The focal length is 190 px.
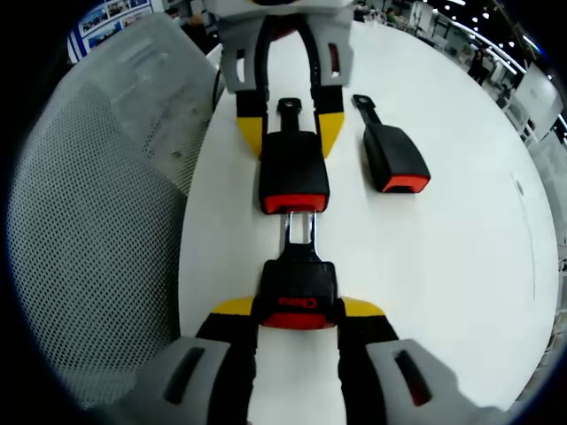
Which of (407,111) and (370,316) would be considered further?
(407,111)

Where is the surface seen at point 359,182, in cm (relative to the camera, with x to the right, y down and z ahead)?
(6.4, -3.1, 16.1)

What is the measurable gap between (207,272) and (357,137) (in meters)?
0.196

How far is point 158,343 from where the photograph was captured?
107 mm

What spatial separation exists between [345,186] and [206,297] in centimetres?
15.0

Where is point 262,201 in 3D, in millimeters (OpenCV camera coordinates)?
(-19, -11, 132)

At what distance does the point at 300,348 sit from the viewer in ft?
0.374

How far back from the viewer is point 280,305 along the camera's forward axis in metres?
0.104

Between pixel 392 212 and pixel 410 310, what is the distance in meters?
0.089

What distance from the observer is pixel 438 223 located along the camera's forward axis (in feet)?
0.474

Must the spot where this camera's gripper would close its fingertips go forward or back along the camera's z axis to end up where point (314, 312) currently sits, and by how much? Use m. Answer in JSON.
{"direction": "back", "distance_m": 0.023}

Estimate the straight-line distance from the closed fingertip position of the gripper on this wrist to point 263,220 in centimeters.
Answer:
6.8

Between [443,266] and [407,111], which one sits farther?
[407,111]

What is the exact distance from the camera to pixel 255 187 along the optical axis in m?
0.161

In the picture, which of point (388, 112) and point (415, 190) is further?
point (388, 112)

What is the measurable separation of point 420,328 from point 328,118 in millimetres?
194

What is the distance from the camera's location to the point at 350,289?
129 millimetres

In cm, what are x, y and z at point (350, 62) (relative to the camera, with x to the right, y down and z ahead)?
(4.3, -10.9, 9.3)

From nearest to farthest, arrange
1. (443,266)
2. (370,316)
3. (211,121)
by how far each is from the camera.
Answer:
(370,316), (443,266), (211,121)

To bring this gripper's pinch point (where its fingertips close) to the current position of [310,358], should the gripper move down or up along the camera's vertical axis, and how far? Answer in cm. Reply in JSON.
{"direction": "down", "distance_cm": 4.4}

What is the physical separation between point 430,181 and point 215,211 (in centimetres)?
22.1

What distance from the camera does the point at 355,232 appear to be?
0.475 feet

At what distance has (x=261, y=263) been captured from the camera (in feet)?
0.453

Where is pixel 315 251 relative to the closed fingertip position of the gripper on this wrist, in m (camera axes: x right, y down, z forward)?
(0.015, -0.037, 0.007)

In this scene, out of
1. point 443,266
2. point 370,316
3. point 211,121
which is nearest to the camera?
point 370,316

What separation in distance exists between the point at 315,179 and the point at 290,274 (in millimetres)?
67

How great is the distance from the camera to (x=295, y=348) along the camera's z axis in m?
0.114
